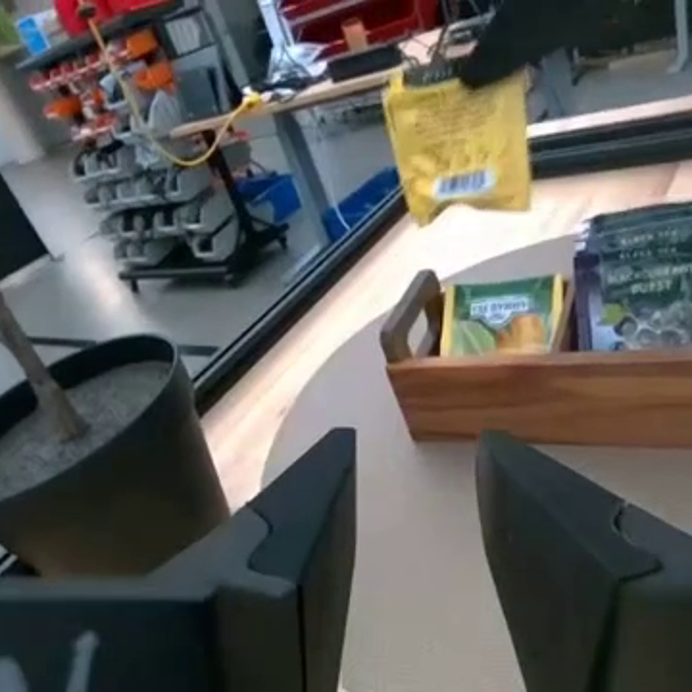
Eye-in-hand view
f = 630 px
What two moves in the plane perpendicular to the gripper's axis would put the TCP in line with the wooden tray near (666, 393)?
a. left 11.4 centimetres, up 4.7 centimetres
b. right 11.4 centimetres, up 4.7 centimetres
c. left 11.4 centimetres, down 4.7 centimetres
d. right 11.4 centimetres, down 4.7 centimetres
d
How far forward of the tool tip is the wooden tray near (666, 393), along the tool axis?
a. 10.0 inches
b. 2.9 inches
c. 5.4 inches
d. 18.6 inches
c
